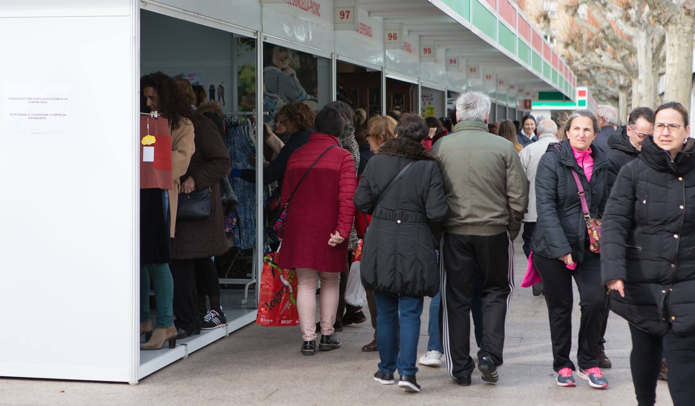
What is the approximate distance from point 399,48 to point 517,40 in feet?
17.1

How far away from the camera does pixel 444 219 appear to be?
5.01m

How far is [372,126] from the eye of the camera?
646 cm

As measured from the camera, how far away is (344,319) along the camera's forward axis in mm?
6988

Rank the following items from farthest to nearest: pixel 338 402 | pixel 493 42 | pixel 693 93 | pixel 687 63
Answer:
pixel 693 93, pixel 687 63, pixel 493 42, pixel 338 402

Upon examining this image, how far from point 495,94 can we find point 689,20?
17.2 feet

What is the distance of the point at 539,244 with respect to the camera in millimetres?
4992

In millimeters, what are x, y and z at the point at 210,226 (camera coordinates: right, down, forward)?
(-973, 168, 6059)

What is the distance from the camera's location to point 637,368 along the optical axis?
13.6 ft

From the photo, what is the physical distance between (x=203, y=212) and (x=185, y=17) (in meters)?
1.34

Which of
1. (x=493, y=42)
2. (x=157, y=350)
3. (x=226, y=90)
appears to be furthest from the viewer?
(x=493, y=42)

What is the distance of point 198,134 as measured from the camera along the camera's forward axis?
6.01 metres

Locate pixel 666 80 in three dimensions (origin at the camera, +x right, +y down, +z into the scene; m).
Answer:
(6.51, -2.49, 17.36)

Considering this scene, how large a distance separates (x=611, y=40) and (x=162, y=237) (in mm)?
31020

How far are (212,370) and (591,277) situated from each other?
248 centimetres

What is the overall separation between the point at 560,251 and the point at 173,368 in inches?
103

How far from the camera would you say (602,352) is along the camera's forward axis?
5.67 m

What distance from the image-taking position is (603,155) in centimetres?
512

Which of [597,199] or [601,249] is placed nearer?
[601,249]

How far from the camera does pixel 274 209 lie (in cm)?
693

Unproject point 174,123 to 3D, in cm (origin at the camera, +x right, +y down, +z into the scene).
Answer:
(-116, -53, 572)

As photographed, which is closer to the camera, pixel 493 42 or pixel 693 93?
pixel 493 42

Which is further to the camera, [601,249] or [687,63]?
[687,63]
